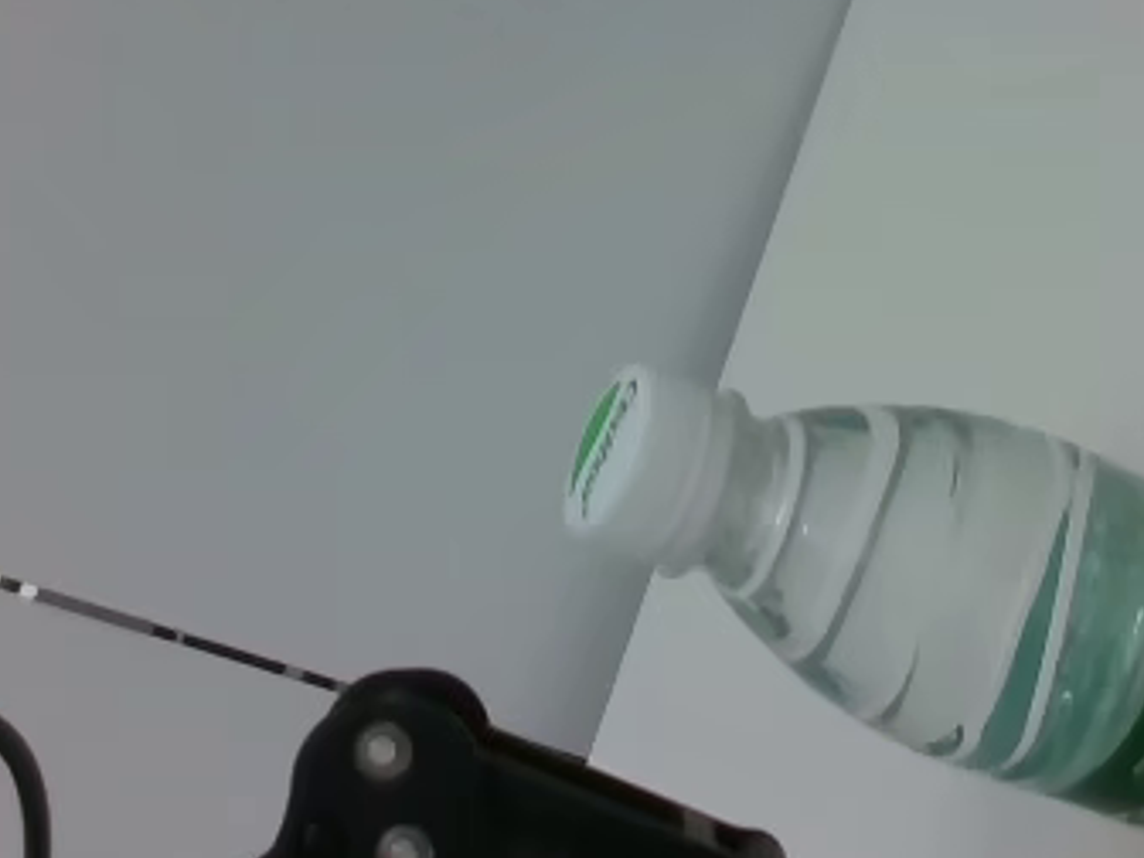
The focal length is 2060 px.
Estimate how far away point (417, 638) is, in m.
0.791
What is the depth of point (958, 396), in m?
0.625
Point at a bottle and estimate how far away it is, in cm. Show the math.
Location: (1009, 604)
Edges: (997, 775), (1103, 466)
Size in the image = √((1103 - 997)² + (775 - 466)²) = 327 px
Real size ≈ 5.6 cm
Depth = focal length · real size / size in the image = 2060 · 5.6 / 327 = 35.3 cm
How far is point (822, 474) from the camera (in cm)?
34.5
